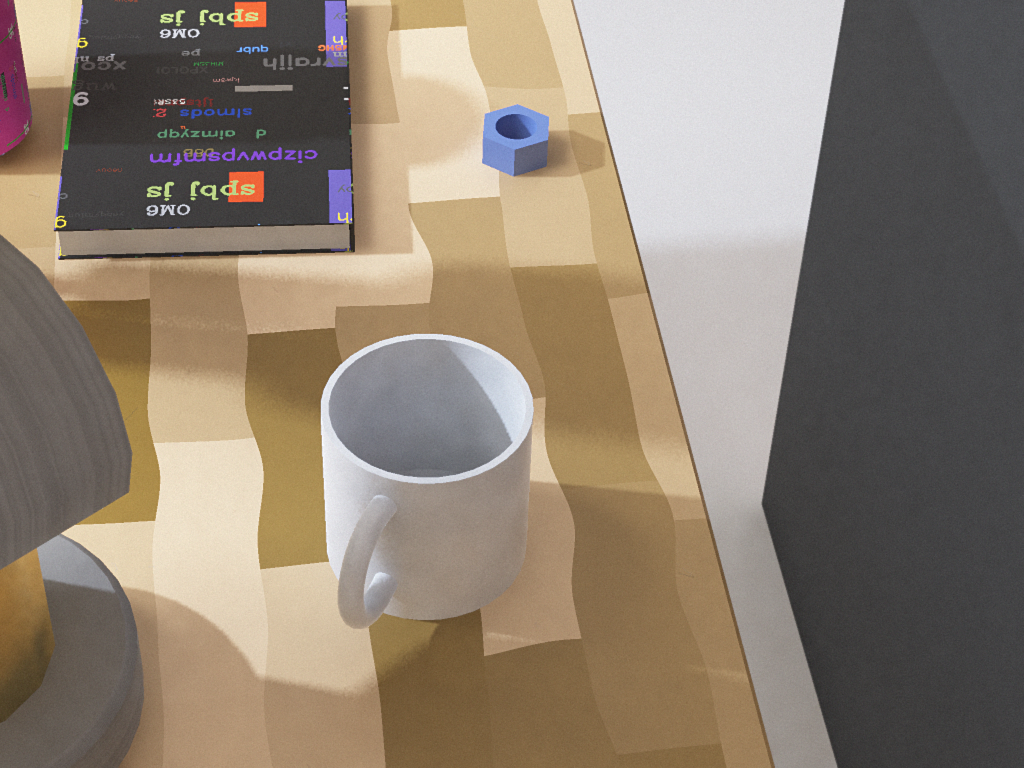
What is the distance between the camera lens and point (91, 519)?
2.865 feet

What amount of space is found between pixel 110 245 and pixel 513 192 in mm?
196

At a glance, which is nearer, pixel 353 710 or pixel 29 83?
pixel 353 710

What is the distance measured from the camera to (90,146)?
102.2cm

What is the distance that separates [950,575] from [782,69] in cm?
117.0

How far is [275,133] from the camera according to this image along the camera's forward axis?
103.3cm

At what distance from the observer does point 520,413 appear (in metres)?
0.832

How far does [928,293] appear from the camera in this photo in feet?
4.766

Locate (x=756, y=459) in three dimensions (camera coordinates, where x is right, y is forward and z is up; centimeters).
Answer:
(23.6, 204.1, -7.3)

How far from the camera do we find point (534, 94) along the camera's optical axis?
1.093 m

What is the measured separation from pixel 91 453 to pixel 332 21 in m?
0.463

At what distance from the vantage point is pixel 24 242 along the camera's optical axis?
0.997 metres

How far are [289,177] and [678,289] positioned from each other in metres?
1.239

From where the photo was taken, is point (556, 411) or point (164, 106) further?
point (164, 106)

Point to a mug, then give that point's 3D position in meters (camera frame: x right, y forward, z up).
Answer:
(432, 520), at (-0.030, 0.800, -0.052)

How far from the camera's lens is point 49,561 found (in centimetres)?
81.1

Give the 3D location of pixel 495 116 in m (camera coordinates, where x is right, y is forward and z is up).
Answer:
(-0.008, 1.050, 0.133)

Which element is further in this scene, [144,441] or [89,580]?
[144,441]
